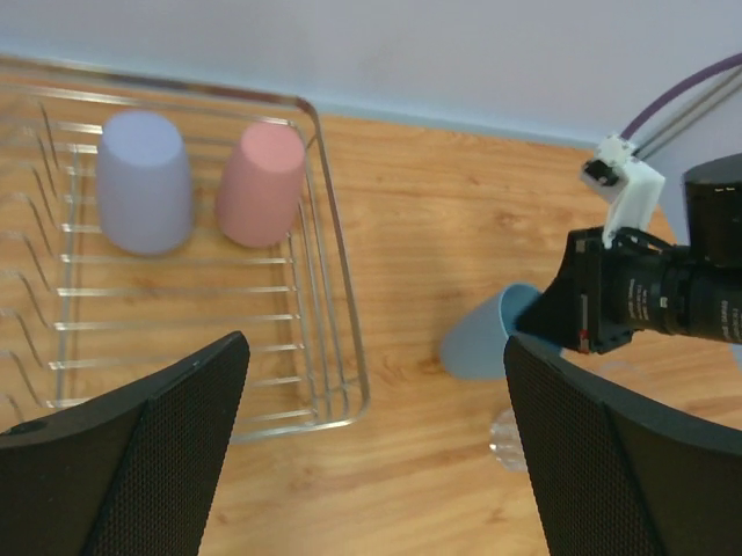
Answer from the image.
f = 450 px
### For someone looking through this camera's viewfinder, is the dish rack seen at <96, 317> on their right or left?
left

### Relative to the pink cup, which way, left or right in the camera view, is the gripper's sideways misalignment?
right

